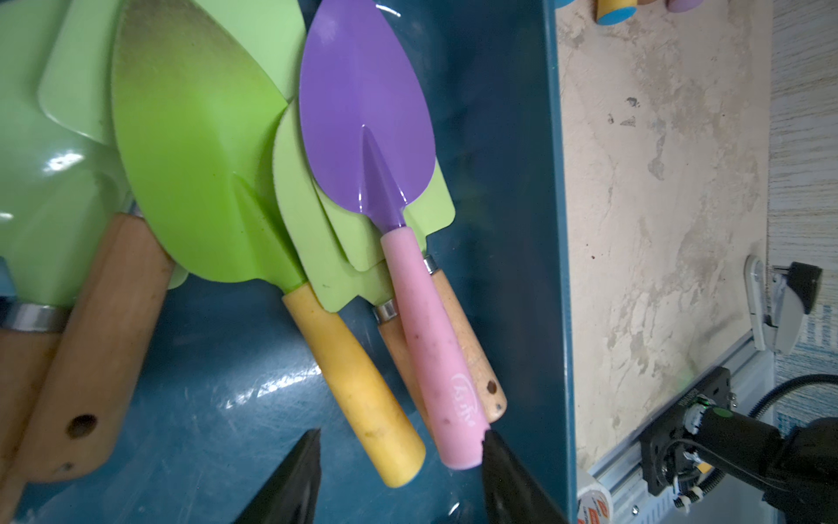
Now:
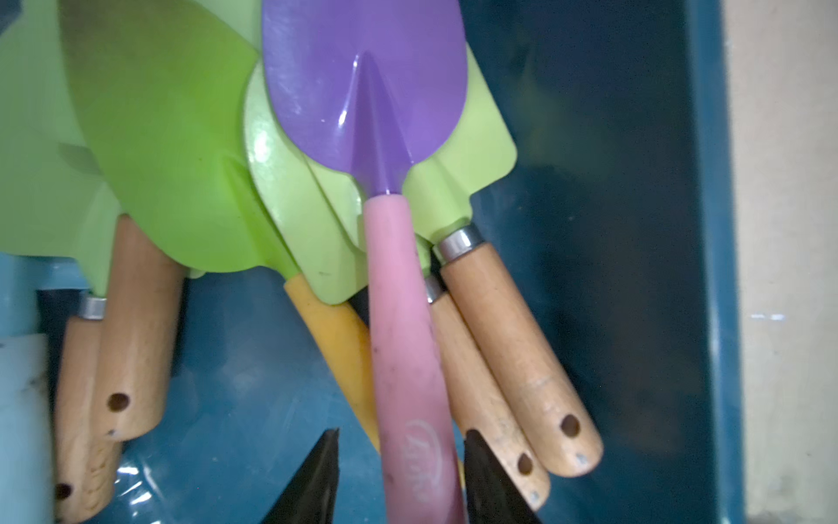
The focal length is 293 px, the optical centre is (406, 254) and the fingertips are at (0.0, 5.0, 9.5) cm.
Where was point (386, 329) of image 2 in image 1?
[424, 318]
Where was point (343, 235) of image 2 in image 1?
[342, 256]
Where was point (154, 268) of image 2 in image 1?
[156, 272]
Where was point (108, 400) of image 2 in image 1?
[68, 425]
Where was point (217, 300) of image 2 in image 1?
[187, 315]
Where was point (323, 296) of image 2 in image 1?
[325, 304]
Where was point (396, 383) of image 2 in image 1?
[438, 353]
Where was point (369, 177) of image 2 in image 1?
[381, 214]
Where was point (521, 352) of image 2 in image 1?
[465, 340]
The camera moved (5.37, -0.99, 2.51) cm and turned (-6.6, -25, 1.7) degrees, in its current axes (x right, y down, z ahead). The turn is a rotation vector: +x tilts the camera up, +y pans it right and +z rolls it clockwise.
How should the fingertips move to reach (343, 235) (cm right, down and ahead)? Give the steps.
In image 1: (342, 256)
Lens distortion: small
With the camera's turn undone = (342, 256) rotated by (6.6, 25, -1.7) degrees = (472, 222)
Disparity in x = 472 − 343 = 129 px
Pixels from centre = 472 − 406 = 66 px
Depth = (focal length × move right − pixels from centre × move ahead) / disparity = (293 × 5.37 − 66 × 2.51) / 129 = (1573.41 − 165.66) / 129 = 1407.75 / 129 = 10.9 cm
Right of the camera = (x − centre x) × depth / focal length = (343 − 406) × 10.9 / 293 = -2.3 cm
Down from the camera = (y − centre y) × depth / focal length = (235 − 254) × 10.9 / 293 = -0.7 cm
Offset = (right, down, depth) − fingertips = (-2.3, -0.7, 10.9) − (0.0, 5.0, 9.5) = (-2.3, -5.7, 1.4) cm
If I closed now, would that point be between the fingertips? no
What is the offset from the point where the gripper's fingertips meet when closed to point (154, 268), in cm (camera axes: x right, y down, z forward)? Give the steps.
In image 1: (156, 272)
Lens distortion: small
With the camera's turn undone = (156, 272) rotated by (6.6, 25, -1.7) degrees = (325, 242)
Disparity in x = 325 − 154 = 171 px
Pixels from centre = 325 − 406 = -81 px
Depth = (focal length × move right − pixels from centre × move ahead) / disparity = (293 × 5.37 − (-81) × 2.51) / 171 = (1573.41 − (-203.31)) / 171 = 1776.72 / 171 = 10.4 cm
Right of the camera = (x − centre x) × depth / focal length = (154 − 406) × 10.4 / 293 = -8.9 cm
Down from the camera = (y − centre y) × depth / focal length = (268 − 254) × 10.4 / 293 = 0.5 cm
Offset = (right, down, depth) − fingertips = (-8.9, 0.5, 10.4) − (0.0, 5.0, 9.5) = (-8.9, -4.5, 0.9) cm
If I closed now, would that point be between the fingertips? no
